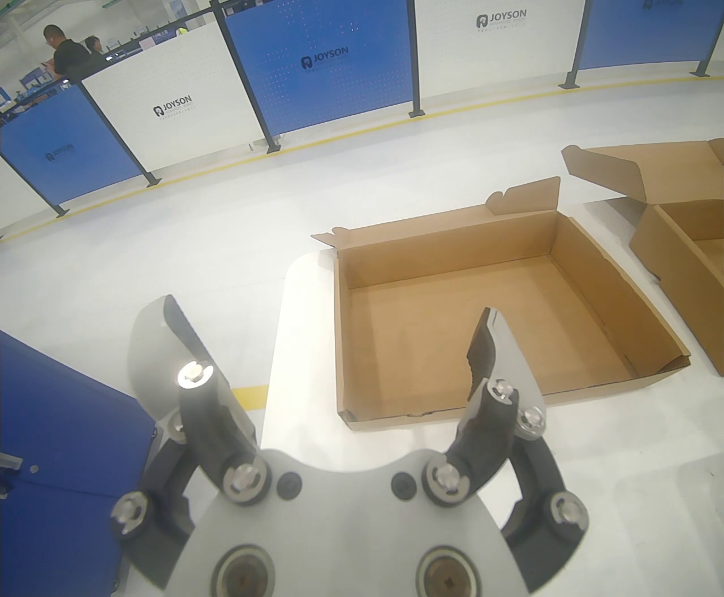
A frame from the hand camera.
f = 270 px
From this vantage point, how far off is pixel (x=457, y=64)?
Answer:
Looks like 2.37 m.
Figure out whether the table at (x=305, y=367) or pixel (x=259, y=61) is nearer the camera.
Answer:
That's the table at (x=305, y=367).
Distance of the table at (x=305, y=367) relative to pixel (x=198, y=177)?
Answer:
Somewhere around 3.26 m.
